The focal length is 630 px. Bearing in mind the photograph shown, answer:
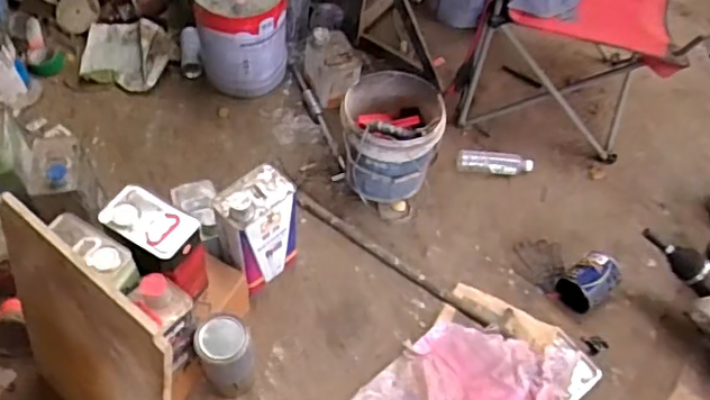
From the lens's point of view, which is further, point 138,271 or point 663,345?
point 663,345

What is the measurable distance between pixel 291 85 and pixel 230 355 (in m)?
0.918

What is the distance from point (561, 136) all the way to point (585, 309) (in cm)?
56.6

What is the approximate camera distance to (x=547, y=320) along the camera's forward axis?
5.073 feet

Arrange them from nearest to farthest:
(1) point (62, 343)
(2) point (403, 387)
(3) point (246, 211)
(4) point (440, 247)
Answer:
(1) point (62, 343), (3) point (246, 211), (2) point (403, 387), (4) point (440, 247)

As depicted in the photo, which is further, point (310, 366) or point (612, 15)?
point (612, 15)

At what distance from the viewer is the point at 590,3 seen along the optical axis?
65.90 inches

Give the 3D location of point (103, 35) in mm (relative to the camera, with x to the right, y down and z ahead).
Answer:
(-737, -483, 1853)

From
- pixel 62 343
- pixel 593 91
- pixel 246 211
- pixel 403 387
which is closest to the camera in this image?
pixel 62 343

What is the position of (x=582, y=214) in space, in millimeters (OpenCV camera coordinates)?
(584, 36, 1621)

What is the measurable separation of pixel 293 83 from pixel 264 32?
0.869ft

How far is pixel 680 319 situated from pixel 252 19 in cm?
130.7

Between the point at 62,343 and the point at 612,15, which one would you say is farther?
the point at 612,15

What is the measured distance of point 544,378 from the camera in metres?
1.416

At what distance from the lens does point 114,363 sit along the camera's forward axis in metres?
1.032

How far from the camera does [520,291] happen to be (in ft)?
5.109

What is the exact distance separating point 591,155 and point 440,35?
61.1cm

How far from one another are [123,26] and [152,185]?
0.558 metres

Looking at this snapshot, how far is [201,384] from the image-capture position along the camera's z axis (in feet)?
4.429

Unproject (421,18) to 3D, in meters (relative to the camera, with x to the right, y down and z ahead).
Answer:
(0.214, -0.582, 2.023)

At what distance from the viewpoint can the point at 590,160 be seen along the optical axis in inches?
70.13

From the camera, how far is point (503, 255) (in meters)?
1.585

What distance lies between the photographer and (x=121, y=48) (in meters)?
1.830
